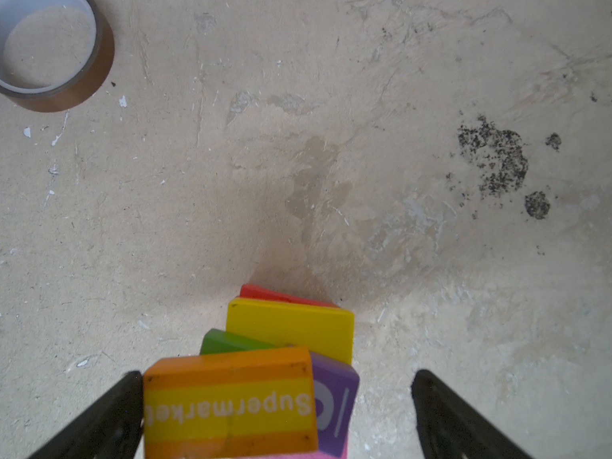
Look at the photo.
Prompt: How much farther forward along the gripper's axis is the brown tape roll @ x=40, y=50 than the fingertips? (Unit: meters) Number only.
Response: 0.182

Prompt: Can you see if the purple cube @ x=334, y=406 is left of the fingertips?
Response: nope

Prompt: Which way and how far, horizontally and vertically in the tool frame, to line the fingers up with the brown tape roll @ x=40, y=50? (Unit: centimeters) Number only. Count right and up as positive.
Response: [-17.8, 11.2]

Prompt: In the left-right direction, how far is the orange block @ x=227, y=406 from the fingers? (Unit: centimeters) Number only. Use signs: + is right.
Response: -1.4

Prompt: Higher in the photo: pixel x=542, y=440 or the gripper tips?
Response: the gripper tips

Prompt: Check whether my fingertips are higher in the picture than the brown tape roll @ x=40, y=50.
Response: nope

